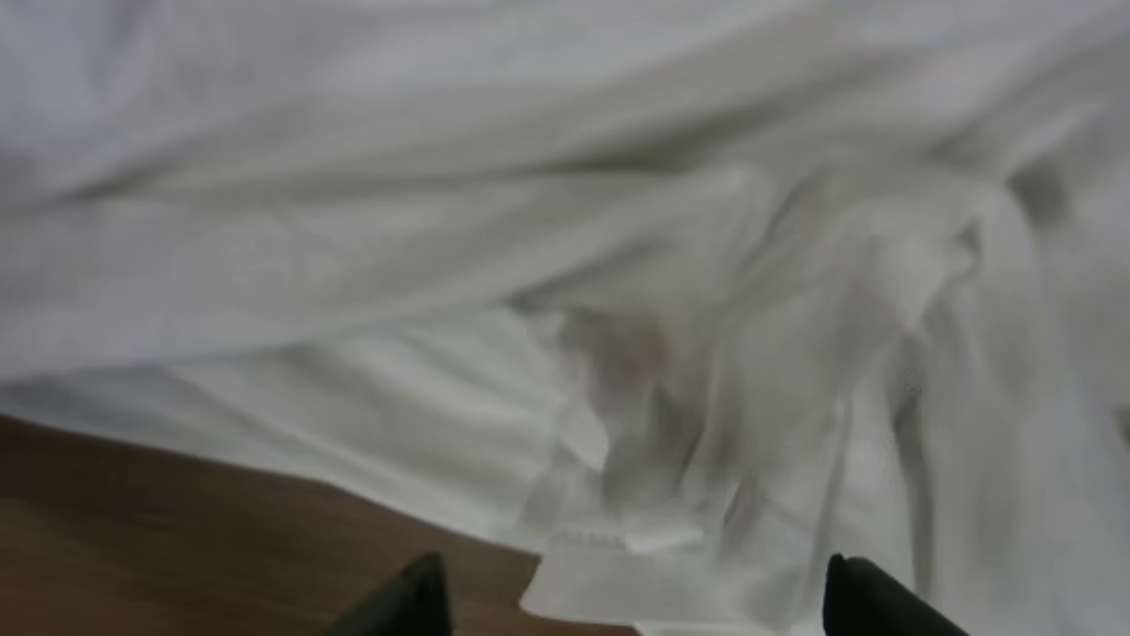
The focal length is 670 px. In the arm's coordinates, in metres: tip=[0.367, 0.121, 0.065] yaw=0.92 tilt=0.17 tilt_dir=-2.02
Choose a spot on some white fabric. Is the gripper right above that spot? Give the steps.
White fabric: at (692, 270)
Where the gripper would land: (706, 342)
Gap right in the picture: about -0.003 m
Gap up in the picture: about 0.019 m
Picture right, in the arm's axes = (cos(yaw), sin(yaw)) = (cos(0.92), sin(0.92)) = (0.606, 0.796)
Picture up, in the arm's axes = (-sin(yaw), cos(yaw)) = (-0.796, 0.606)
Move = gap right * picture right + gap up * picture up = -0.003 * (0.606, 0.796) + 0.019 * (-0.796, 0.606) = (-0.017, 0.009) m
Target = tip + move = (0.367, 0.121) + (-0.017, 0.009) = (0.350, 0.130) m
Distance to move = sqrt((-0.017)^2 + 0.009^2) = 0.019 m
Lined up (within 0.02 m)? 0.019 < 0.02, so yes
